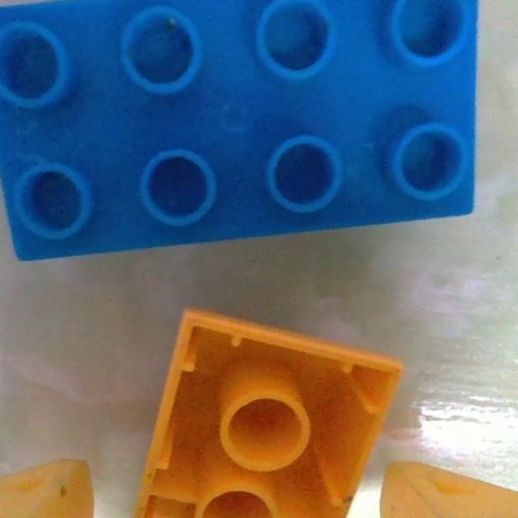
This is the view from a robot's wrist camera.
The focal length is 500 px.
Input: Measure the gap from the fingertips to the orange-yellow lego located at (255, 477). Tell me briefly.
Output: Looks like 17 millimeters.
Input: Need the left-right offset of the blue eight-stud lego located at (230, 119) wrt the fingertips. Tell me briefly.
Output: I'd say 1 millimeter to the left.
